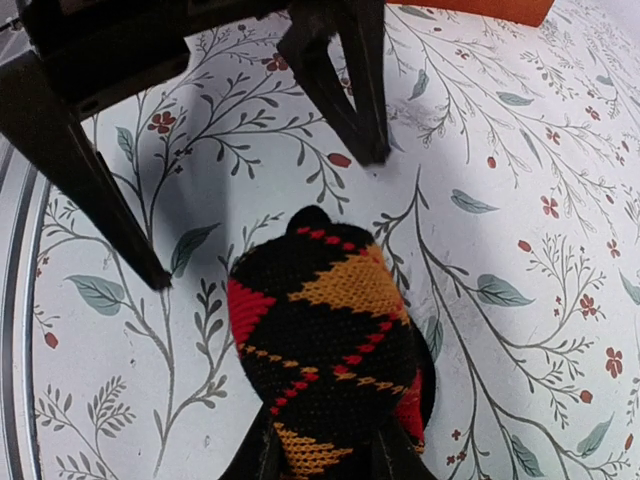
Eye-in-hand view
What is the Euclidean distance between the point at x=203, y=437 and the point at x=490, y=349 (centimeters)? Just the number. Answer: 11.9
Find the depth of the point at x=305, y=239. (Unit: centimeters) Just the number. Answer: 7.8
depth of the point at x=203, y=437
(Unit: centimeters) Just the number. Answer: 10.5
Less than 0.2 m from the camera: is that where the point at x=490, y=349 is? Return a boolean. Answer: True
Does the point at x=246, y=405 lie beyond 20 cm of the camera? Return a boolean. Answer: False
